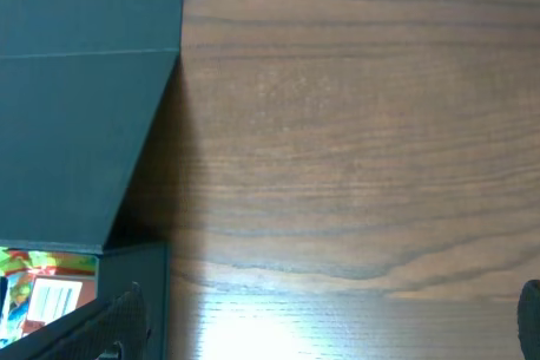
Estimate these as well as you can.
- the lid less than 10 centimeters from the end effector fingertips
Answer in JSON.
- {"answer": false}
